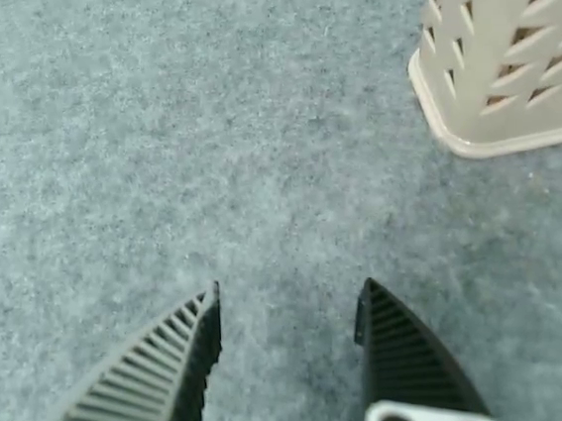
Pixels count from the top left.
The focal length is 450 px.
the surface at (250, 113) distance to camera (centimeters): 20.8
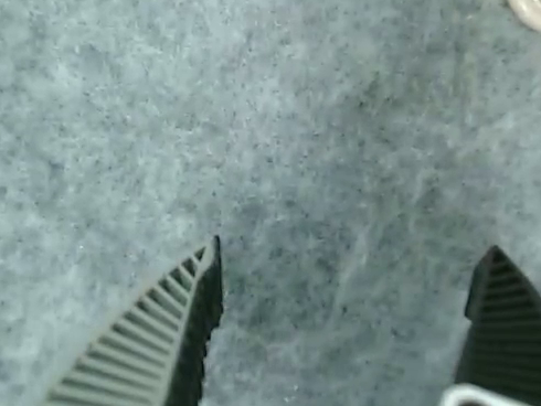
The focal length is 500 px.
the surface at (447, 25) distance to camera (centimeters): 16.1
